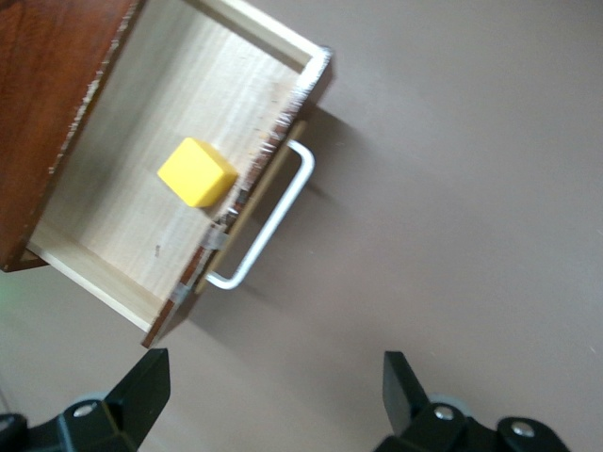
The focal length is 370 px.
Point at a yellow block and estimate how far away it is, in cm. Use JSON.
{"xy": [195, 172], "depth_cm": 34.5}
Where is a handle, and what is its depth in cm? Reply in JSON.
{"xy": [276, 216], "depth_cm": 36.0}
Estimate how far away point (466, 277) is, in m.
0.47
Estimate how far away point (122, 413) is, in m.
0.11
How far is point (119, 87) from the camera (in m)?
0.40
